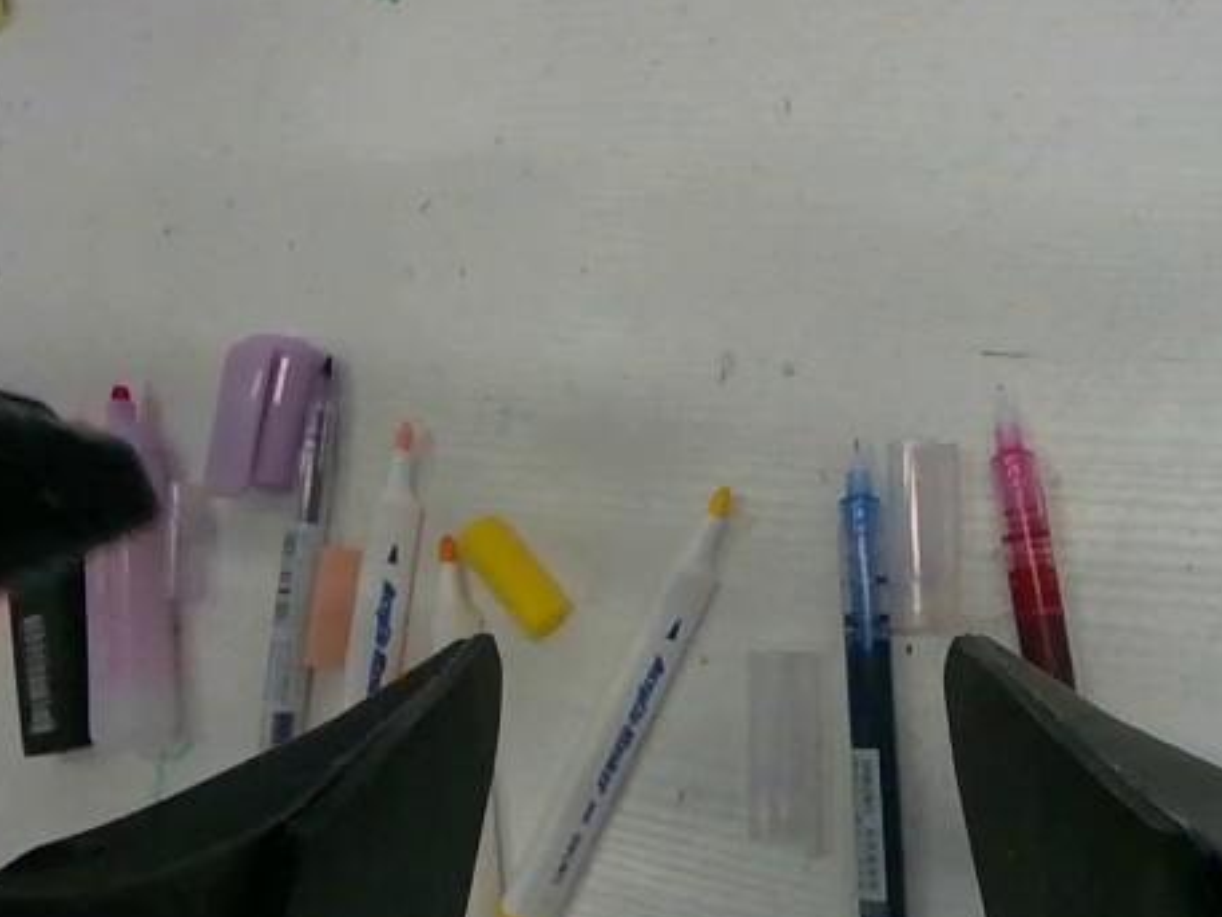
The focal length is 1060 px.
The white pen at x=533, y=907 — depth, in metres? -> In this image, the depth of the white pen at x=533, y=907 is roughly 0.235 m.
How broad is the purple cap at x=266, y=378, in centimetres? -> To fit around the purple cap at x=266, y=378, the fingers should spread 2.2 cm.
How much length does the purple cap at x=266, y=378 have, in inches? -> The actual length of the purple cap at x=266, y=378 is close to 1.6 in.
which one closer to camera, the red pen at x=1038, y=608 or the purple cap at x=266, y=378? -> Between the red pen at x=1038, y=608 and the purple cap at x=266, y=378, the one closer to the camera is the red pen.
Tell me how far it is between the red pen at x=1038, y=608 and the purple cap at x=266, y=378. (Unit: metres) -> The segment joining the red pen at x=1038, y=608 and the purple cap at x=266, y=378 has a length of 0.198 m.
